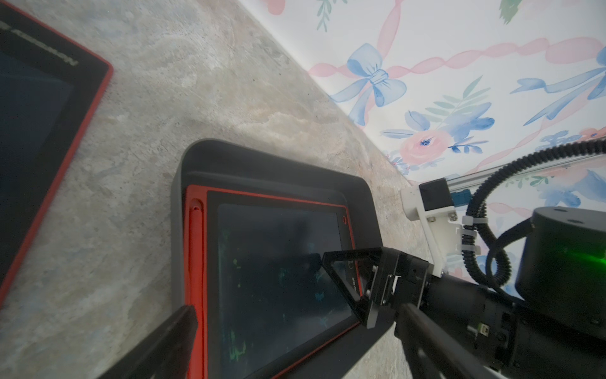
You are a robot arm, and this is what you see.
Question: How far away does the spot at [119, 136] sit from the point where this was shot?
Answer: 14 centimeters

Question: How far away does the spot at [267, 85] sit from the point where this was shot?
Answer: 27 centimeters

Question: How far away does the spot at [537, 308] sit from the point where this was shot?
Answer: 14 centimeters

